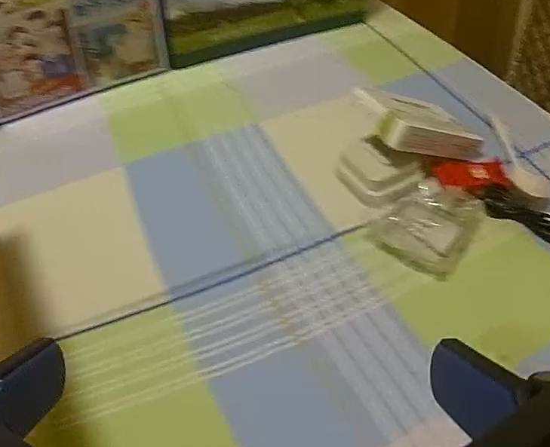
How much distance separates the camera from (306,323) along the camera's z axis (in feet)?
1.331

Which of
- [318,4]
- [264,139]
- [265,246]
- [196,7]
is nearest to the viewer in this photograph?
[265,246]

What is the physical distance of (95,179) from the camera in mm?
525

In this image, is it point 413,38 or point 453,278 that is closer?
point 453,278

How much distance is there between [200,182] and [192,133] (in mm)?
77

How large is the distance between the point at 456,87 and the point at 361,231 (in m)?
0.263

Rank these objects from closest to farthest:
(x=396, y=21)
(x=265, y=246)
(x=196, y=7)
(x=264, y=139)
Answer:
(x=265, y=246), (x=264, y=139), (x=196, y=7), (x=396, y=21)

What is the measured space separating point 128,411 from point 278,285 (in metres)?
0.149

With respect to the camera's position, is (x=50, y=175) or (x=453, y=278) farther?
(x=50, y=175)

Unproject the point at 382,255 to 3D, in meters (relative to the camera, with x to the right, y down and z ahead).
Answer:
(0.087, 0.026, 0.452)

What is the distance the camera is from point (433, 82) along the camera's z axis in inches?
24.78

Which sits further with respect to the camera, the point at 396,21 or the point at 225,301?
the point at 396,21

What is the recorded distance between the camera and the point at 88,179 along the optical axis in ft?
1.722

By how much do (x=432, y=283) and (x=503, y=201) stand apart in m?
0.113

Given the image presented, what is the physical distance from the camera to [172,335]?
400 mm

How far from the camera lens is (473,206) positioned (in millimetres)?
485

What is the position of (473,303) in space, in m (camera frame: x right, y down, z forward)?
(0.152, 0.061, 0.410)

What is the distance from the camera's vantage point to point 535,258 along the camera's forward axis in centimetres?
43.7

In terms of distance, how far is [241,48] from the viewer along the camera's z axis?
68.3 centimetres

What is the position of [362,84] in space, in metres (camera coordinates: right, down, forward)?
(0.101, -0.159, 0.629)

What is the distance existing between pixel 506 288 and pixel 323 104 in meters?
0.290

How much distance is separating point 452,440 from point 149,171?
362 mm

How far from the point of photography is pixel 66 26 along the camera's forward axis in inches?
22.09
